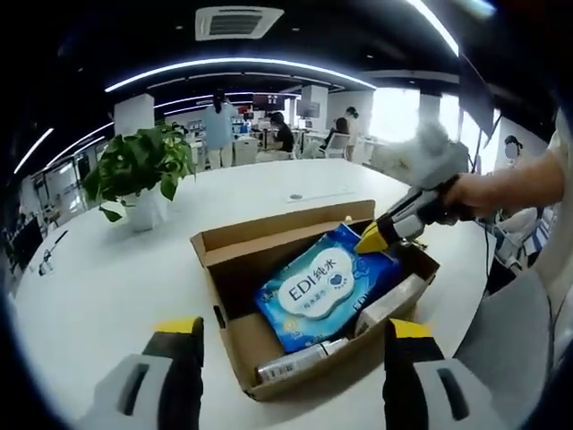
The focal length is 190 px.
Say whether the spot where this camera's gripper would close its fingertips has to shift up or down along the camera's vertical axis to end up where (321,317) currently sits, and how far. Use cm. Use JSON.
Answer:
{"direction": "down", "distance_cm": 4.9}

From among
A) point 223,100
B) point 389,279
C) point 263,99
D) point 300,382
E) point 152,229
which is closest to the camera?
point 300,382

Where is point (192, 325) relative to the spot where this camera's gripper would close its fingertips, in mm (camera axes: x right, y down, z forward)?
(-53, -1, -42)

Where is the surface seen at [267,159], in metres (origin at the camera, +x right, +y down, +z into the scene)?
(-0.424, -1.117, 2.669)

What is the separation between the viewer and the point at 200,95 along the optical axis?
4.240m

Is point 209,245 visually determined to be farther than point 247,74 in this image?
No

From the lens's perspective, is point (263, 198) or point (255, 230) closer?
point (255, 230)

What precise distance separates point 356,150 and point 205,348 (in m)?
4.216

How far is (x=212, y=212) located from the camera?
52.3 centimetres

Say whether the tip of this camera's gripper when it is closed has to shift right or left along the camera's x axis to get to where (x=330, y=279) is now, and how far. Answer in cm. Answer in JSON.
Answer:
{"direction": "right", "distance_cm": 4.7}

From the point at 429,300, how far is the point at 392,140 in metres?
4.994

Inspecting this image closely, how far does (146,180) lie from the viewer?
0.344m

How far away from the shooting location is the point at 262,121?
2.900m

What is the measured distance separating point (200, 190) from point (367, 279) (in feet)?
2.313

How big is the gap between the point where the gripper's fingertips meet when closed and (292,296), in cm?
10.9

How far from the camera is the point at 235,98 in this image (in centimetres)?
481.3

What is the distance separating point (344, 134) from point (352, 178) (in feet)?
7.431

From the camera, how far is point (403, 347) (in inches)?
2.68

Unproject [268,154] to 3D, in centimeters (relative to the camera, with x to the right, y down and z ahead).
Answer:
(-40.3, -117.8, 260.4)

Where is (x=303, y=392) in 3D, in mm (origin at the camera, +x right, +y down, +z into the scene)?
(10, 185, 162)

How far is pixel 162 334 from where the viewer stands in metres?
0.066

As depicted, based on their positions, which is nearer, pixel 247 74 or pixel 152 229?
pixel 152 229

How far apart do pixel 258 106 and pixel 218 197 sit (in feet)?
9.313

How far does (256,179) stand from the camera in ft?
2.576

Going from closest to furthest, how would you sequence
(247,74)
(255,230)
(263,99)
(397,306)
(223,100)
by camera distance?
1. (397,306)
2. (255,230)
3. (223,100)
4. (263,99)
5. (247,74)

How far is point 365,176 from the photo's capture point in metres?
0.917

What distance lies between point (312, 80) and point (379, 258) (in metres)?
5.997
